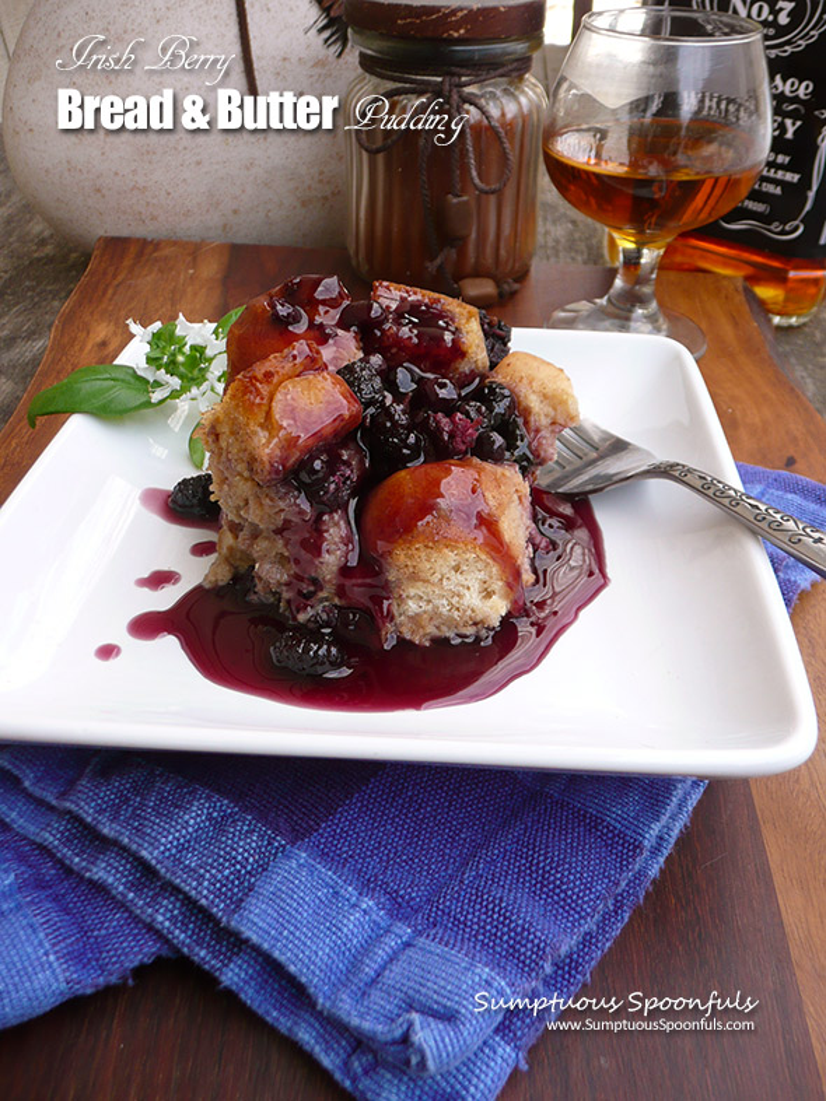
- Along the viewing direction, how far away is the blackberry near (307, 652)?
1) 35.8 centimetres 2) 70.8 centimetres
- 1
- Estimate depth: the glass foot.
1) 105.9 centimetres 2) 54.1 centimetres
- 2
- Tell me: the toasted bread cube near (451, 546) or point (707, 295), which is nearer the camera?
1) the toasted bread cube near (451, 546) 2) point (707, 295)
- 1
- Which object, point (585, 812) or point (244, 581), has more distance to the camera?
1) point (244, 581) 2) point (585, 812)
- 1
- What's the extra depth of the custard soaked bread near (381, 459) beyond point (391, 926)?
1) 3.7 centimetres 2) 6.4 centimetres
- 2
